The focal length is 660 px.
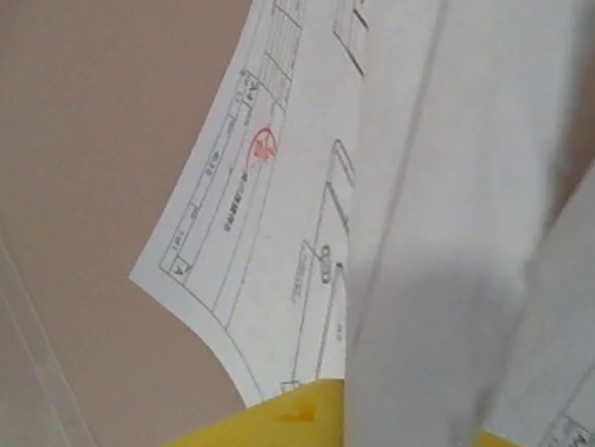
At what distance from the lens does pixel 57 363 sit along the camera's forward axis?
25.6 cm

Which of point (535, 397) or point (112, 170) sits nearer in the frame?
point (535, 397)

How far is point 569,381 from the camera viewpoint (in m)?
0.183

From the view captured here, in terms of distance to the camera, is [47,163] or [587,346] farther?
[47,163]

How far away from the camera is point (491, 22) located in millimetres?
98

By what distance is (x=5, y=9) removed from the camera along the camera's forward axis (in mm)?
279

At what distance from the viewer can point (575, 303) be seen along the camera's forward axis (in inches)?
7.19

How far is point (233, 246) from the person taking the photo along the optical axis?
0.224 m

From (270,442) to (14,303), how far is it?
8.67 inches

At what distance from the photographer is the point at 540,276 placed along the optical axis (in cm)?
18.7

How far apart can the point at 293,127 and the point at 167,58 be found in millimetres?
67

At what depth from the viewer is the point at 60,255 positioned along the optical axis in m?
0.259

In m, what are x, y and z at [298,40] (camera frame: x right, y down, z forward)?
(0.000, -0.059, 0.206)

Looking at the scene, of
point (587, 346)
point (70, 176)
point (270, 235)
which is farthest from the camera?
point (70, 176)

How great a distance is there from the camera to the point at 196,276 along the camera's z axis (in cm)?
23.2

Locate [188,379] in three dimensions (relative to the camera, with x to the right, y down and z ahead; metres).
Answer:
(-0.037, 0.053, 0.232)

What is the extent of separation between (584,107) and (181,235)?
0.460 feet

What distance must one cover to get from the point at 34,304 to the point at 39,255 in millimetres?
19

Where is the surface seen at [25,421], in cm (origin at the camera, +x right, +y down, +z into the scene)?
(-10.2, 7.4, 26.1)

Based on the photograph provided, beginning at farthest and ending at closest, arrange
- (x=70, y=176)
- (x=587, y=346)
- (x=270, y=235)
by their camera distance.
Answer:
1. (x=70, y=176)
2. (x=270, y=235)
3. (x=587, y=346)

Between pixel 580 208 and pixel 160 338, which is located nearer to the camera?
pixel 580 208

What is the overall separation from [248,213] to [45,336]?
99 millimetres

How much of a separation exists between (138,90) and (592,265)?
170 millimetres
